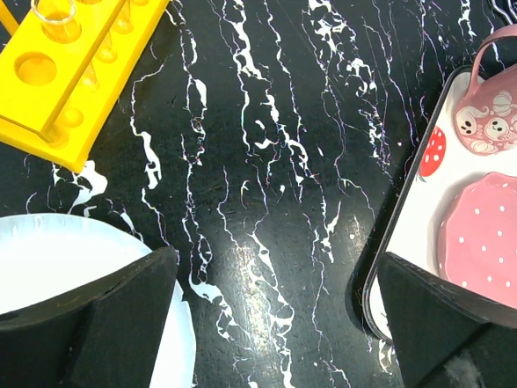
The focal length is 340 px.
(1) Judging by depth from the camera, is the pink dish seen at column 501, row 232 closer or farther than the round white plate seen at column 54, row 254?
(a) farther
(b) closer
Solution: (a)
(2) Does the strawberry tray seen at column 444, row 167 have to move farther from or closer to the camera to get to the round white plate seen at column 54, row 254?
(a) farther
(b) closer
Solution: (b)
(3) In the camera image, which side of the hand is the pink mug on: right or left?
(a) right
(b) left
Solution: (a)
